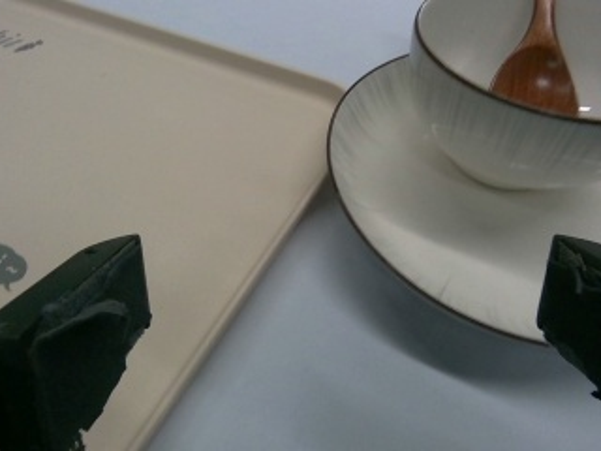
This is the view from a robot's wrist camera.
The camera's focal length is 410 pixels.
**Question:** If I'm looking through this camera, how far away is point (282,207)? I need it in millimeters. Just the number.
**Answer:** 206

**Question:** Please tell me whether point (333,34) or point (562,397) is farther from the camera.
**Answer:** point (333,34)

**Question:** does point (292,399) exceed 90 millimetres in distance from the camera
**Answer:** Yes.

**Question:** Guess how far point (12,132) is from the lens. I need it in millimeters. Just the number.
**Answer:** 245

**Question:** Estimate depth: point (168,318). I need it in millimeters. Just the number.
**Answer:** 173

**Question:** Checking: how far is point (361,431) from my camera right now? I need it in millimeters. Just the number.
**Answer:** 148

